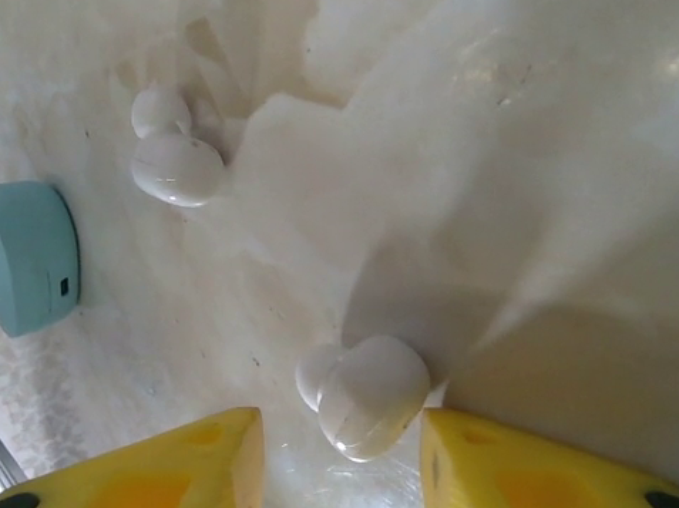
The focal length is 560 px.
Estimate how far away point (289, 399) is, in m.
0.123
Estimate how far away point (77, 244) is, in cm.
19.6
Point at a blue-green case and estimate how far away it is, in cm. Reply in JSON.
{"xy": [27, 258], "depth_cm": 18.1}
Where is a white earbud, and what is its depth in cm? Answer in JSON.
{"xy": [375, 396], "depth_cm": 8.4}
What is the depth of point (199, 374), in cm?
15.2
